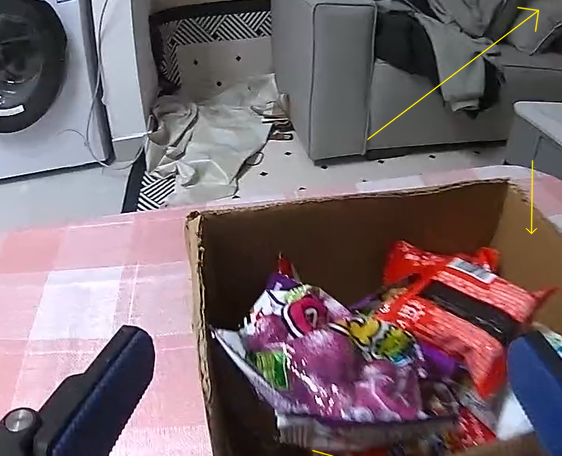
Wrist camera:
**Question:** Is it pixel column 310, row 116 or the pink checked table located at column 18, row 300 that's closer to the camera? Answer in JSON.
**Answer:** {"value": "pink checked table located at column 18, row 300"}

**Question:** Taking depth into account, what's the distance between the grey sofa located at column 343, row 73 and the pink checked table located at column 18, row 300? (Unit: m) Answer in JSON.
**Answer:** {"value_m": 1.18}

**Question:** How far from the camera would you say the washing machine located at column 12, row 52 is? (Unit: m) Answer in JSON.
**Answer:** {"value_m": 1.27}

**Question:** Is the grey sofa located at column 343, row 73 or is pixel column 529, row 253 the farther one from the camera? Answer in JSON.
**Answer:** {"value": "grey sofa located at column 343, row 73"}

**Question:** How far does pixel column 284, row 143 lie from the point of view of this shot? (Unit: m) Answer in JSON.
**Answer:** {"value_m": 1.79}

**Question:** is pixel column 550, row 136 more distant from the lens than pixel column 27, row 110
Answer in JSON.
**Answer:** {"value": false}

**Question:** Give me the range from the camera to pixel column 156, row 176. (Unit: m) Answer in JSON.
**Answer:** {"value_m": 1.63}

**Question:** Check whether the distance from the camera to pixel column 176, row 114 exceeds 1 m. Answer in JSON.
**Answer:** {"value": true}

